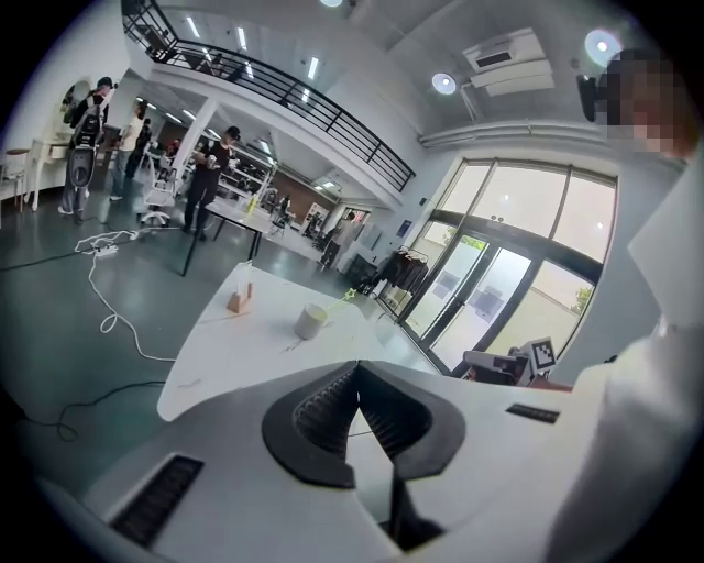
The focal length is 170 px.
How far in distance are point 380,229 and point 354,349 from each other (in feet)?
15.049

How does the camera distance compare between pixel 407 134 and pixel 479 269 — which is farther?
pixel 407 134

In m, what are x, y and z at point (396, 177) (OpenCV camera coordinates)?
(1.259, -3.033, 4.359)

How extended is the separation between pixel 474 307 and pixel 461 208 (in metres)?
2.382

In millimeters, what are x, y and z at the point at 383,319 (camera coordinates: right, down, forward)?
(619, 820, 3393)

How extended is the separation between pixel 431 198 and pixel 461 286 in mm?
2316

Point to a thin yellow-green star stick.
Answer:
(348,296)

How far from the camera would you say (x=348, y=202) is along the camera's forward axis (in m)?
6.248

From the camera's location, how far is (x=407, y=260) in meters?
3.284

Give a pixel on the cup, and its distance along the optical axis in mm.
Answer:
(311,321), 510 mm

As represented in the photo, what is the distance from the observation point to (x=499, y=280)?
7.364 ft

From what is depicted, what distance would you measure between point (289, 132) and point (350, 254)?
3.445m

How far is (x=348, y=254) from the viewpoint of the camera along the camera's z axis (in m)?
4.844

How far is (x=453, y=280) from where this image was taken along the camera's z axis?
2.934 metres

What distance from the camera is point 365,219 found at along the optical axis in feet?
19.273

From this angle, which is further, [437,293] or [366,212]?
[366,212]

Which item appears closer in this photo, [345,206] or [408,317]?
[408,317]

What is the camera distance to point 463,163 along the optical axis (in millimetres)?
3444

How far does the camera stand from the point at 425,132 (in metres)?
3.851
